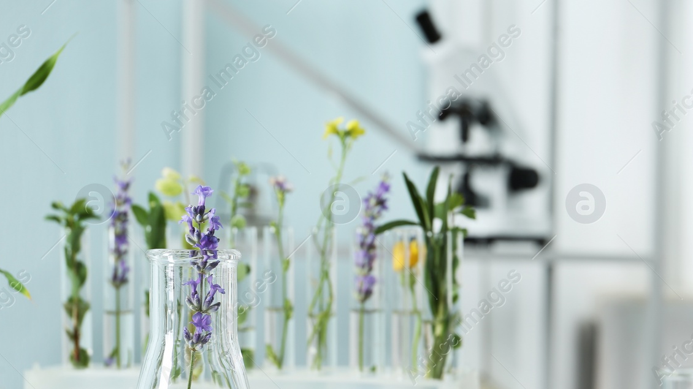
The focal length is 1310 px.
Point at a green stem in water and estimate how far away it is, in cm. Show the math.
Position in the image: (324, 274)
Edge pixels: (314, 369), (342, 141)
Size in the image = sqrt((342 - 314)**2 + (369 - 141)**2) = 230 px
True size ~ 13.7 cm
Depth = focal length * true size / size in the image = 1310 * 13.7 / 230 = 78.0 cm
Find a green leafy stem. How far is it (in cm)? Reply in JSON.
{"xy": [437, 290], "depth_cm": 77.2}
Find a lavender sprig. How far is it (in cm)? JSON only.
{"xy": [200, 292], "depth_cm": 57.4}
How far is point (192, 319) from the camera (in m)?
0.577
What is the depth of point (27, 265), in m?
1.022
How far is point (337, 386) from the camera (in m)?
0.756
